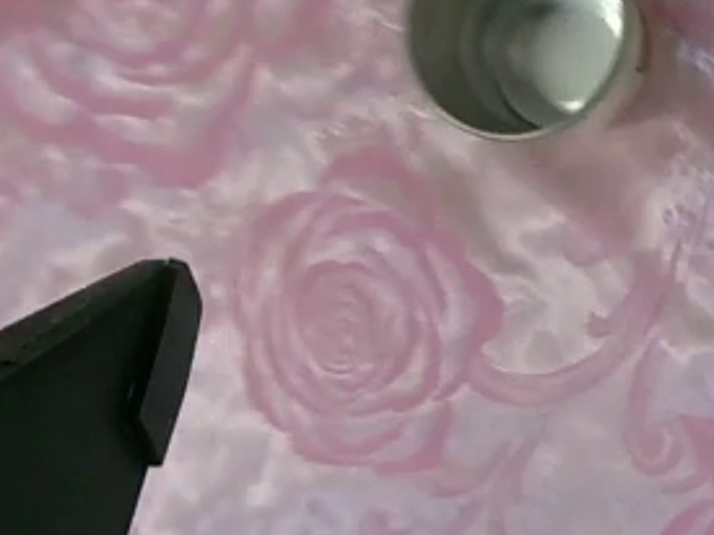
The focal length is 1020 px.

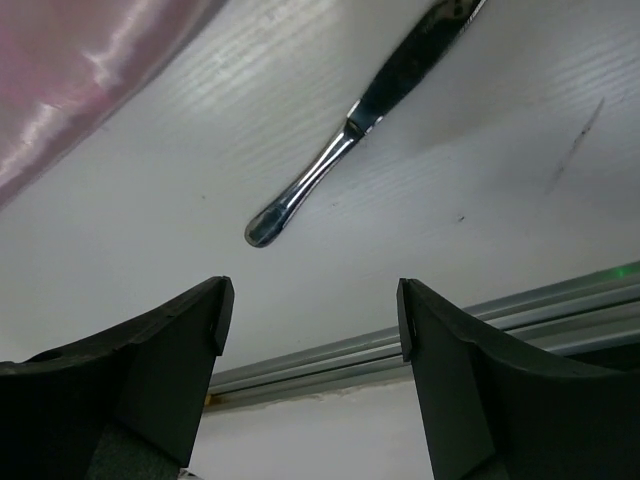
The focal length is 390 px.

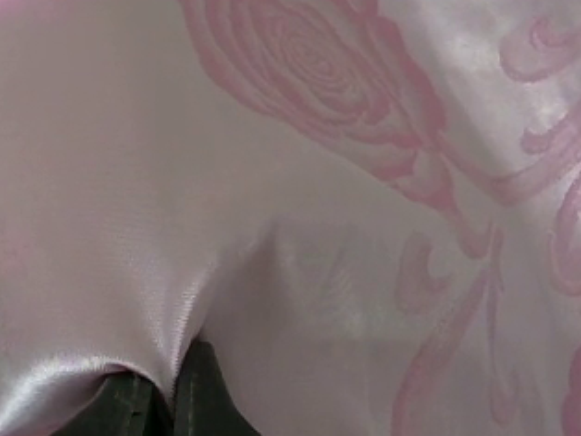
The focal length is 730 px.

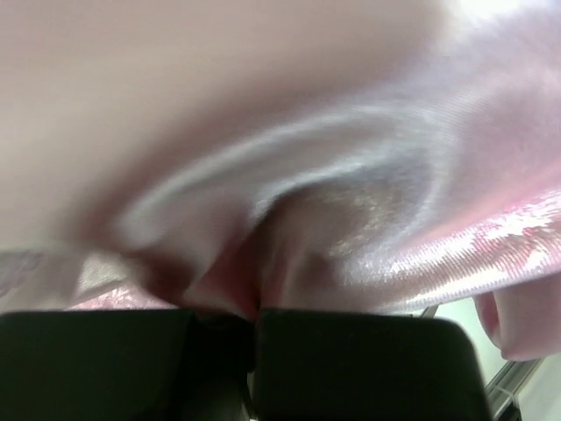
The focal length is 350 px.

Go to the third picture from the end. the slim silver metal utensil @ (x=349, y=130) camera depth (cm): 18.1
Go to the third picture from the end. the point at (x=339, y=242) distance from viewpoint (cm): 22.5
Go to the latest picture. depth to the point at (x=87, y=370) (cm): 3.1
